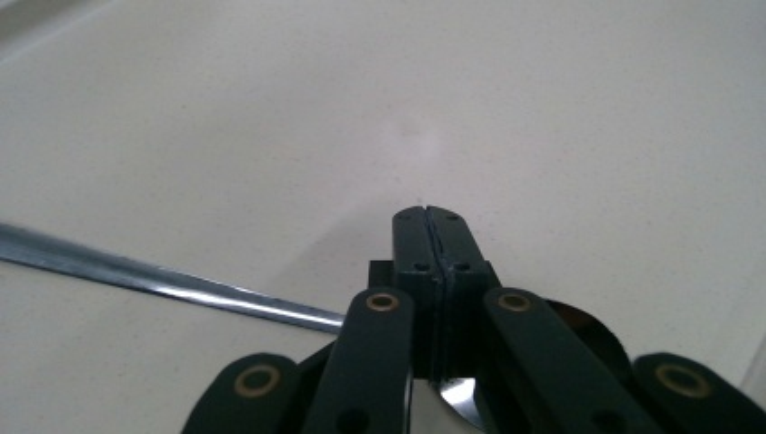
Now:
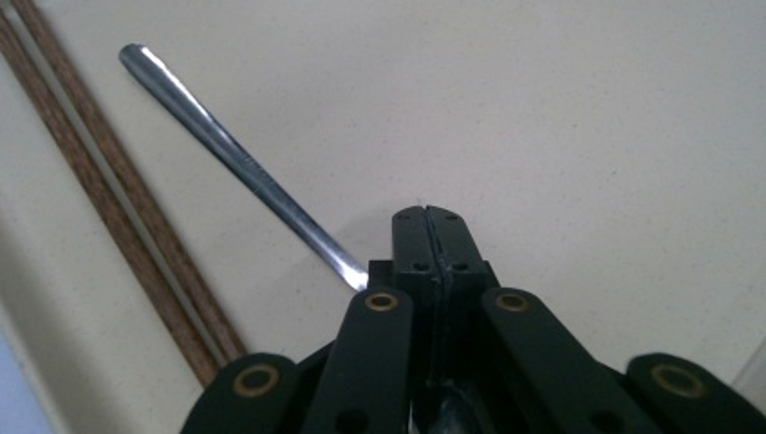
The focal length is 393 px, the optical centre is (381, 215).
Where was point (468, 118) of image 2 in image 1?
[341, 279]
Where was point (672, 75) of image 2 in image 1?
[562, 210]
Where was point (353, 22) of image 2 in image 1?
[215, 161]
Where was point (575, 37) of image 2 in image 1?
[461, 169]
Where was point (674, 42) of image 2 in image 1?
[564, 171]
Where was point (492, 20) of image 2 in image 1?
[372, 152]
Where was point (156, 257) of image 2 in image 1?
out of view
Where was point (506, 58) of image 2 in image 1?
[386, 200]
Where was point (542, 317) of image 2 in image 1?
on the gripper
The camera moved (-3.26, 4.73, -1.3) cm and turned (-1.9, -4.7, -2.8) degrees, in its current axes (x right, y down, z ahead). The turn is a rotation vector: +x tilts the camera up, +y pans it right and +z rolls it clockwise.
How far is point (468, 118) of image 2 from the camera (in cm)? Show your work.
In image 1: (341, 279)
Lens distortion: small
Without the rotation = (341, 279) rotated by (1.9, 4.7, 2.8) degrees = (371, 264)
Shift in y = 264 − 118 = 146 px
Pixels from centre = 264 − 215 = 49 px
Depth = (focal length × move down − pixels from centre × move ahead) / shift = (393 × 4.73 − 49 × (-1.3)) / 146 = (1858.89 − (-63.7)) / 146 = 1922.59 / 146 = 13.2 cm
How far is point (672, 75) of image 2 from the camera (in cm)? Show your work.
In image 1: (562, 210)
Lens distortion: small
Without the rotation = (562, 210) rotated by (1.9, 4.7, 2.8) degrees = (603, 207)
Shift in y = 207 − 75 = 132 px
Pixels from centre = 207 − 215 = -8 px
Depth = (focal length × move down − pixels from centre × move ahead) / shift = (393 × 4.73 − (-8) × (-1.3)) / 132 = (1858.89 − 10.4) / 132 = 1848.49 / 132 = 14.0 cm
